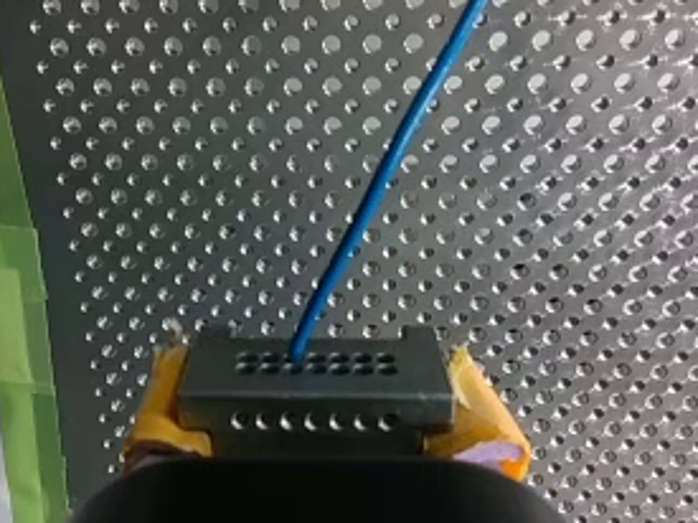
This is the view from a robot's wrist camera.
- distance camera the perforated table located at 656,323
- 0.429 m
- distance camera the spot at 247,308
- 0.443 m
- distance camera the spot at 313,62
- 0.384 m
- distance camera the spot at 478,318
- 0.434 m
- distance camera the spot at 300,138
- 0.397 m
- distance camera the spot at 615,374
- 0.444 m
